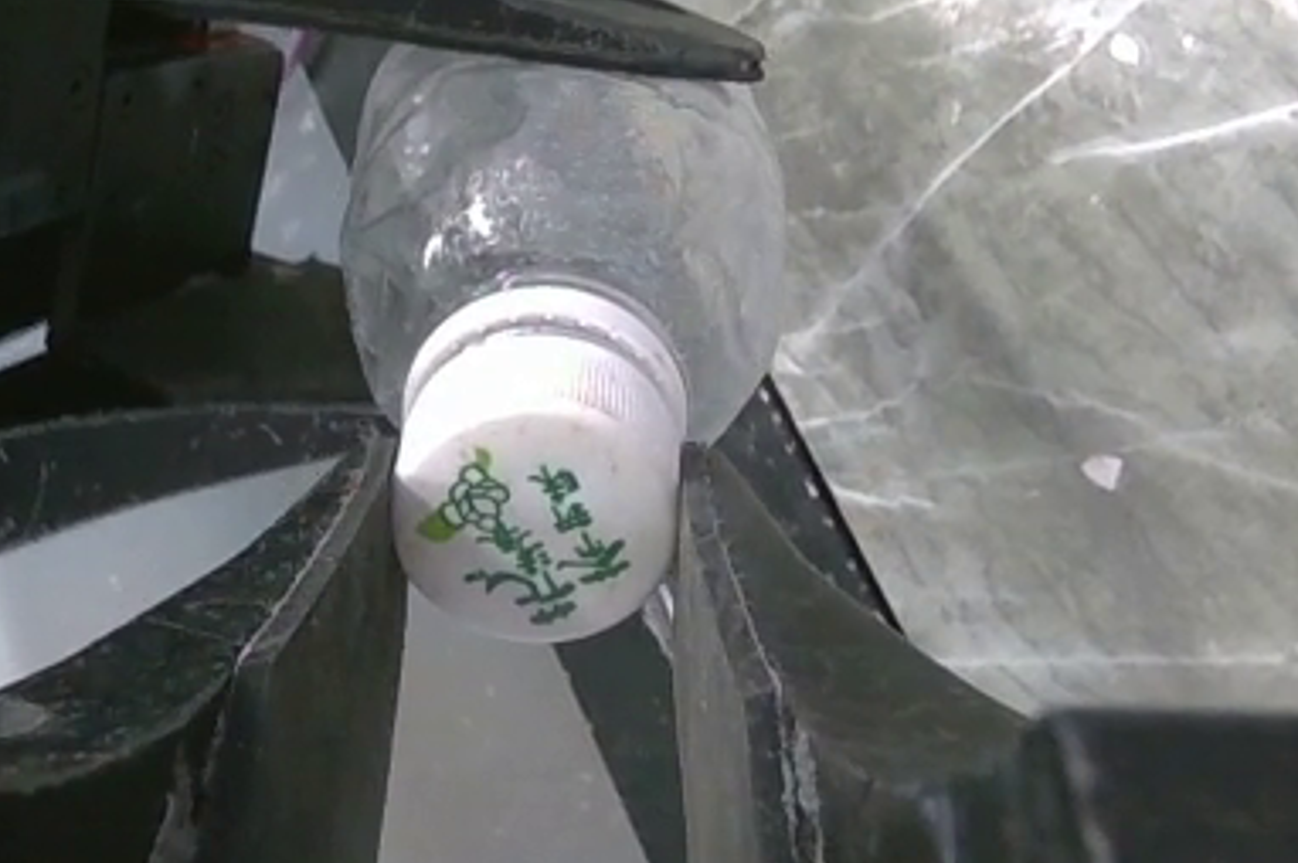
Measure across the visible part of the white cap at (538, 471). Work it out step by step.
True span ≈ 3.8 cm
Opposite edges: (526, 641), (553, 288)
Apparent span = sqrt((553 - 526)^2 + (641 - 288)^2) = 354 px
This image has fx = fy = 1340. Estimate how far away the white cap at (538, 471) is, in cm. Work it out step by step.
Distance from the camera = focal length * true span / apparent span = 1340 * 3.8 / 354 = 14.4 cm
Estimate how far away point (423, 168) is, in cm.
17.6
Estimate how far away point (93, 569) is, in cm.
63.8
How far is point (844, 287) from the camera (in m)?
0.385
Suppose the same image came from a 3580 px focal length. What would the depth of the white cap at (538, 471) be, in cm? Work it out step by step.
Distance from the camera = focal length * true span / apparent span = 3580 * 3.8 / 354 = 38.4 cm
